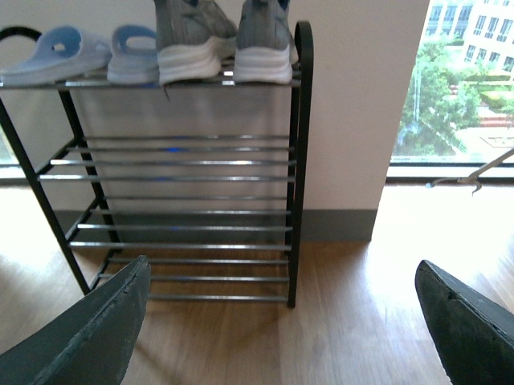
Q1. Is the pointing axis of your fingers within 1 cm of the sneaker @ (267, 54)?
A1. nope

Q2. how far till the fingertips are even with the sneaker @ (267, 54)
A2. 370 mm

